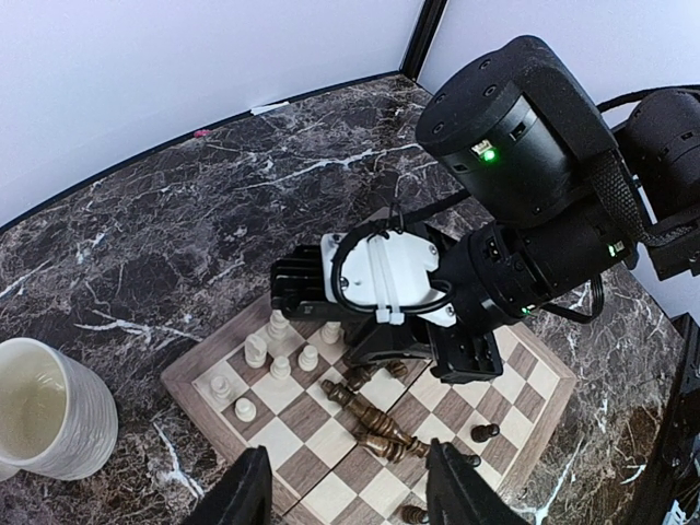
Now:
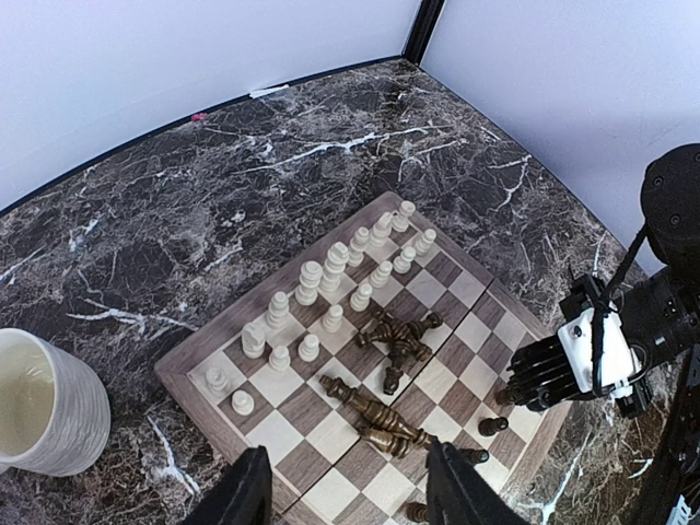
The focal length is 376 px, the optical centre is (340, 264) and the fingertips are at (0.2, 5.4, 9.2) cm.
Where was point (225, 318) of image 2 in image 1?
[229, 330]
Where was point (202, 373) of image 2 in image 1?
[207, 381]
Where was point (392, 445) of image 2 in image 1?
[387, 450]
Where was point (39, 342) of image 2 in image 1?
[51, 351]
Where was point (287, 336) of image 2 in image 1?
[287, 347]
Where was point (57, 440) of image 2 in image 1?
[68, 444]
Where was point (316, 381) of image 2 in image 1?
[317, 386]
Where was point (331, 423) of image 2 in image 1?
[330, 430]
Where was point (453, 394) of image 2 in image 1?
[446, 402]
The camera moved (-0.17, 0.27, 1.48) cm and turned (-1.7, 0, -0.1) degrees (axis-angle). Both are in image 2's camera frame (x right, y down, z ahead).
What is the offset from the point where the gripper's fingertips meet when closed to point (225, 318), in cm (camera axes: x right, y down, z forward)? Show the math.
Same point in image 1: (229, 330)
Lens distortion: small
Corrected for the turn = (229, 330) rotated by (1.7, 0, 0.1) degrees = (229, 318)
Disparity in x = 229 - 225 = 4 px, too small to triangulate
Depth by eye ~ 28.5 cm
Right of the camera ~ -9.0 cm
Down from the camera ~ 4.3 cm
Offset = (right, down, depth) - fingertips = (-9.0, 4.3, 28.5) - (0.2, 5.4, 9.2) = (-9.2, -1.1, 19.3) cm
Would closing now pinch that exact spot? no
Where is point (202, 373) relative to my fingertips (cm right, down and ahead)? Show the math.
Same point in image 1: (207, 381)
Lens distortion: too large to triangulate
Depth by eye ~ 25.8 cm
Right of the camera ~ -10.2 cm
Down from the camera ~ 8.1 cm
Offset = (right, down, depth) - fingertips = (-10.2, 8.1, 25.8) - (0.2, 5.4, 9.2) = (-10.4, 2.7, 16.6) cm
Would closing now pinch that exact spot? no
